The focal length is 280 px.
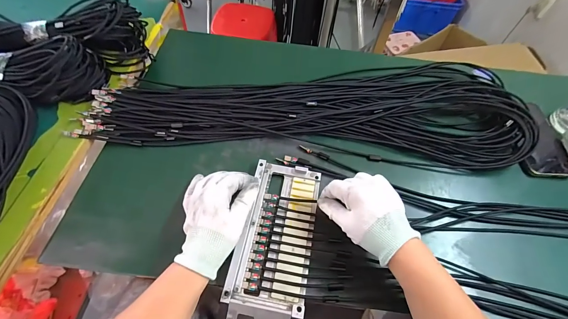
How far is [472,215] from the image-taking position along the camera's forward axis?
409mm

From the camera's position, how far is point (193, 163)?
0.441 metres

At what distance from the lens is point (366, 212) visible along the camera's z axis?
1.032 feet

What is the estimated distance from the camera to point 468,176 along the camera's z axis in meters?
0.456

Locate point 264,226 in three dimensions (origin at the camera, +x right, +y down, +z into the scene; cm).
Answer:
(-2.7, 9.4, 38.7)

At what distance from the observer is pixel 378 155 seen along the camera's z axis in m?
0.464

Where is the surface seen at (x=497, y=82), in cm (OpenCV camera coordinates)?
(41.4, -14.9, 53.6)

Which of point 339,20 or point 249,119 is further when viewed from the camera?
point 339,20

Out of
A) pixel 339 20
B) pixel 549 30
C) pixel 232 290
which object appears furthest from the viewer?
pixel 339 20

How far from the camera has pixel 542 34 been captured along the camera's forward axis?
1173 millimetres

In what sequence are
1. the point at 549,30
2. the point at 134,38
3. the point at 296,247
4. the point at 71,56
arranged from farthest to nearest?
the point at 549,30
the point at 134,38
the point at 71,56
the point at 296,247

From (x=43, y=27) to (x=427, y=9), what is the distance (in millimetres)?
1966

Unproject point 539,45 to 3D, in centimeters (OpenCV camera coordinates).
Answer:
(110.2, -49.2, 119.4)

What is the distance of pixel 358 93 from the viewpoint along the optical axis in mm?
526

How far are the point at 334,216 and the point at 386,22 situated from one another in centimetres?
90.7

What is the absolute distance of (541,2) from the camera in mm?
1154

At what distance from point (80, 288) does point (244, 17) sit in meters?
1.142

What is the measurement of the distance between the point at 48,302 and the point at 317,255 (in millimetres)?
547

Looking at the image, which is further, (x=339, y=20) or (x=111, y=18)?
(x=339, y=20)

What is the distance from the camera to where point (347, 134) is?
1.559 ft

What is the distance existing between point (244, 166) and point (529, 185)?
47.3 cm

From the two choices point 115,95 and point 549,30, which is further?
point 549,30

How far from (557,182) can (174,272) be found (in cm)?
60.3
